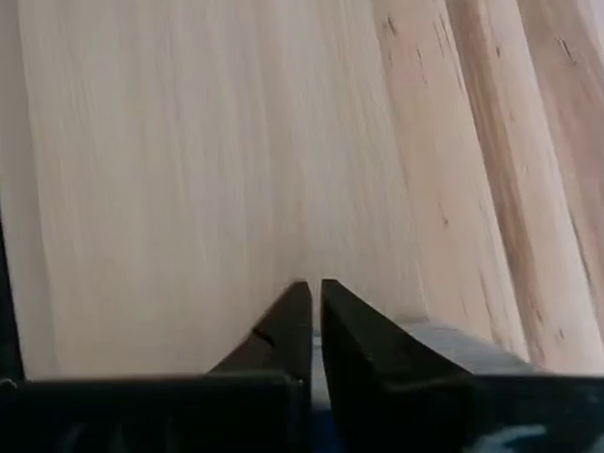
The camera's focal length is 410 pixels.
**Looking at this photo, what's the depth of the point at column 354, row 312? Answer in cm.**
8.5 cm

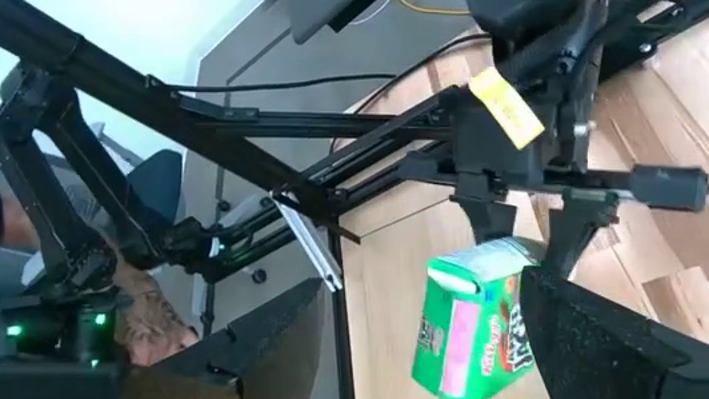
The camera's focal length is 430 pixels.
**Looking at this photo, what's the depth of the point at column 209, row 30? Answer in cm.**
328.2 cm

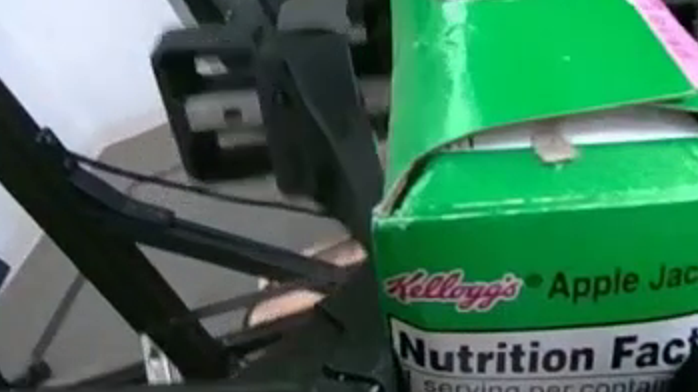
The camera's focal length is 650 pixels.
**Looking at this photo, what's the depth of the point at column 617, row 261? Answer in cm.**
6.1 cm

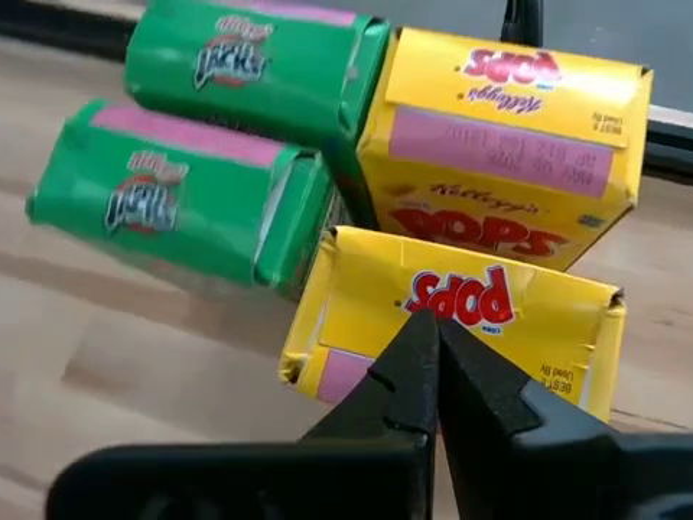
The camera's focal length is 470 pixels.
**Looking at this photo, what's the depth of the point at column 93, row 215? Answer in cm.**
12.6 cm

